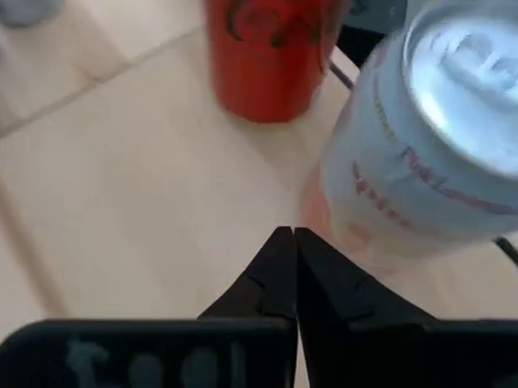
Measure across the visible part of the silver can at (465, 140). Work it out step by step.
Actual size ≈ 6.1 cm
Edges: (421, 14), (498, 235)
Apparent size = √((498 - 421)² + (235 - 14)²) = 234 px
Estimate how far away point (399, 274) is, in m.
0.192
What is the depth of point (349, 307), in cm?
6.2
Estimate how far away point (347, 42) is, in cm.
70.4
